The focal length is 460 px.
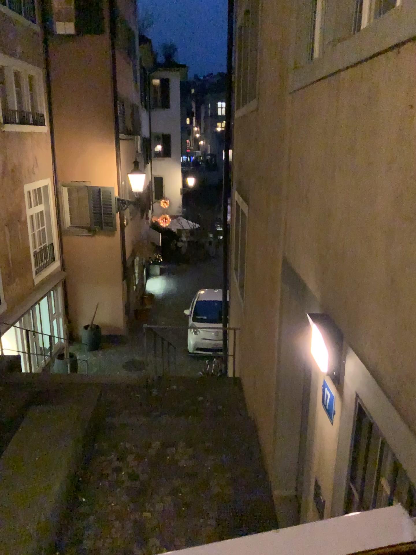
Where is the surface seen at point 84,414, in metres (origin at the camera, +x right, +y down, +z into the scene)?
(-1.26, 1.47, 4.71)

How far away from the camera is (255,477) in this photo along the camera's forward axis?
4.44 meters

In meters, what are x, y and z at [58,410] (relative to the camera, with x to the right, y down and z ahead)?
(-1.47, 1.37, 4.52)

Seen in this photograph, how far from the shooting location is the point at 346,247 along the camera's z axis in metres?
2.04

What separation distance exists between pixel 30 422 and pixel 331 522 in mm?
4143

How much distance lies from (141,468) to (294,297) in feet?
8.37

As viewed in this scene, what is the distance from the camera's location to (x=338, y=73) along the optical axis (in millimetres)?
2154

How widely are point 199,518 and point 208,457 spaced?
0.83 meters

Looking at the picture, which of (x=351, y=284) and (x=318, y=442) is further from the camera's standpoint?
(x=318, y=442)

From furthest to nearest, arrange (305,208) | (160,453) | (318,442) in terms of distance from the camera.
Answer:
(160,453) → (305,208) → (318,442)

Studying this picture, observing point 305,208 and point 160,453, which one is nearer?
point 305,208

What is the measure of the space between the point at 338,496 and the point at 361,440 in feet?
1.28

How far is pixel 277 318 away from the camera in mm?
3826

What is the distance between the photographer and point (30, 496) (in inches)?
132

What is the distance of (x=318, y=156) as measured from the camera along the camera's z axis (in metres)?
2.56

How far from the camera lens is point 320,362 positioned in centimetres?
232

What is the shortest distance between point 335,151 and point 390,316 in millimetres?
966

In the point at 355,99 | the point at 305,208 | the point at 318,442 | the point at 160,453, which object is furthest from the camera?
the point at 160,453

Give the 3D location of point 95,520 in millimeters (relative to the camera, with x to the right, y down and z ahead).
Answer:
(-954, 2124, 3906)

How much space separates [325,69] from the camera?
7.66ft

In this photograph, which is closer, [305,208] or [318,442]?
[318,442]

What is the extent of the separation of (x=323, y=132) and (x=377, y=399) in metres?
1.44

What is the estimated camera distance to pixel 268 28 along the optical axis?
12.6 ft
